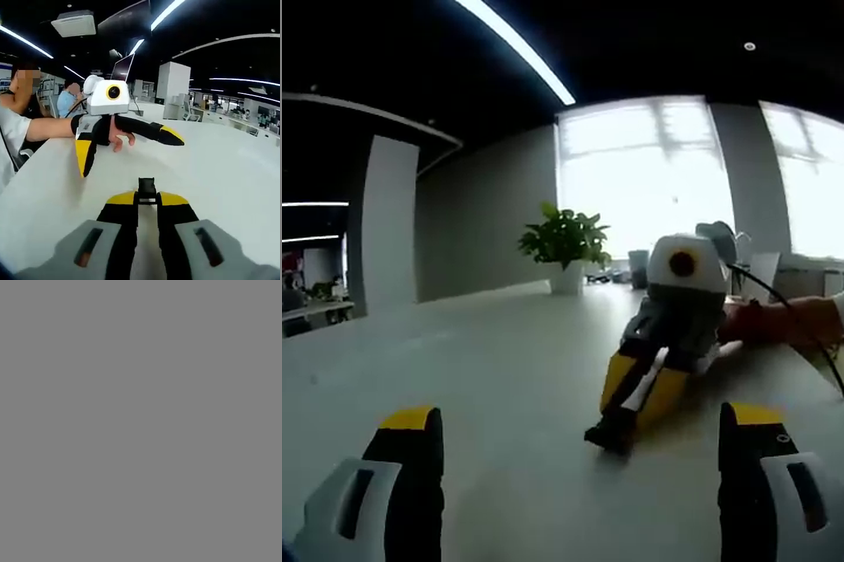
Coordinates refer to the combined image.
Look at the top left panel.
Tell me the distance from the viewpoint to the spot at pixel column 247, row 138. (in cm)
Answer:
The spot at pixel column 247, row 138 sits about 48 centimeters away.
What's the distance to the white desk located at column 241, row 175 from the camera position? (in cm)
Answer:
I'd say 18 centimeters.
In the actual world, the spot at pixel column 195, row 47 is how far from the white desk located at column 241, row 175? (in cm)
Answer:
Roughly 403 centimeters in a straight line.
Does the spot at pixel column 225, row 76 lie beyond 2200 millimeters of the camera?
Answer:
yes
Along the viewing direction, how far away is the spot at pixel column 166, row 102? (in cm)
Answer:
Estimated at 470 centimeters.
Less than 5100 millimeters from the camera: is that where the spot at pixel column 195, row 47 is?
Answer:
yes
